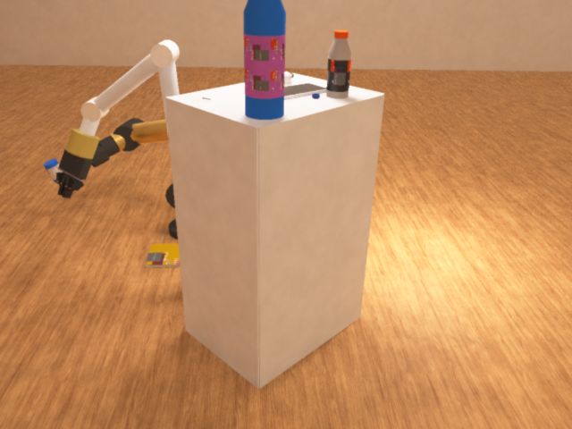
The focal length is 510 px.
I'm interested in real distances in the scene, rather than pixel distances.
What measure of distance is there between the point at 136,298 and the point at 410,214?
1.10 meters

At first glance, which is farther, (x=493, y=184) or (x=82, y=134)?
(x=493, y=184)

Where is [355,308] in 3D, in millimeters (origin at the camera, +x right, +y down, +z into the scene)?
(191, 260, 1408)

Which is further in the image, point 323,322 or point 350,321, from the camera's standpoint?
point 350,321

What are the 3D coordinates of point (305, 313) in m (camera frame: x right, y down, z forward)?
(0.046, 0.238, 1.232)

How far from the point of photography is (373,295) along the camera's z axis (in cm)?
154.2

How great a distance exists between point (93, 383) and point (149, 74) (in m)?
0.75

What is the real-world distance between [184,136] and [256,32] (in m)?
0.30

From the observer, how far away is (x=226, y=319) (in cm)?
120.4

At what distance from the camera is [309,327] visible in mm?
1269

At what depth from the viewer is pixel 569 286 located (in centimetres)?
160.7

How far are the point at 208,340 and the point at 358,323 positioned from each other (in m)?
0.42

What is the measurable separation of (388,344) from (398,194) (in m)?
0.98

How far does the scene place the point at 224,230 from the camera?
1091 mm

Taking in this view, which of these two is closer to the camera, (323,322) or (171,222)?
(323,322)

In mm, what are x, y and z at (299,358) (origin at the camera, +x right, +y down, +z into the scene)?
(35, 364, 1285)

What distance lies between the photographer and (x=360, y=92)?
1.17 m

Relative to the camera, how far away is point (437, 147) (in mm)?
2775

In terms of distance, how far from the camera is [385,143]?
2810 millimetres

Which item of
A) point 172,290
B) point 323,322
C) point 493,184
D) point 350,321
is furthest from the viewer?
point 493,184

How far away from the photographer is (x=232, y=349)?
1228 millimetres

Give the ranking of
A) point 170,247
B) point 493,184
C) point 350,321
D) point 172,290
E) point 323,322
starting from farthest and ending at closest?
point 493,184
point 170,247
point 172,290
point 350,321
point 323,322

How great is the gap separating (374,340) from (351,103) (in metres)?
0.64
